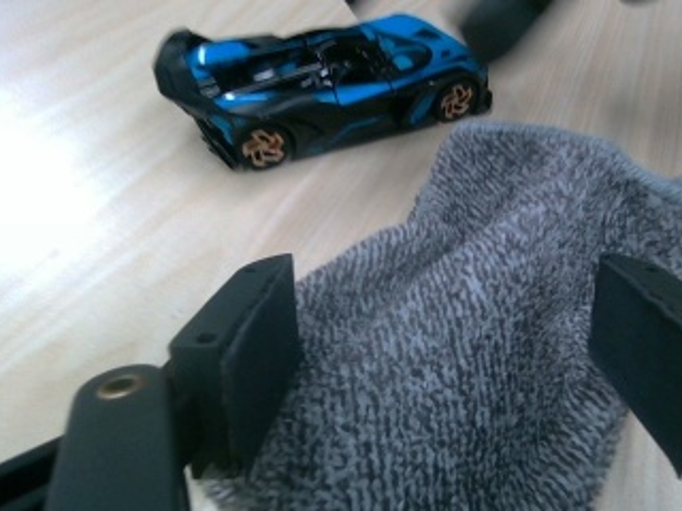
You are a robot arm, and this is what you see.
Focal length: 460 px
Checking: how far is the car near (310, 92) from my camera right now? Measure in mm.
190
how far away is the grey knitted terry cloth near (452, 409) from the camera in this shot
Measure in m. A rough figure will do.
0.09
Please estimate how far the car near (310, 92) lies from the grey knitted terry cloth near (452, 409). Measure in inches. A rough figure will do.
6
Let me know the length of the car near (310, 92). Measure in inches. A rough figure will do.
5
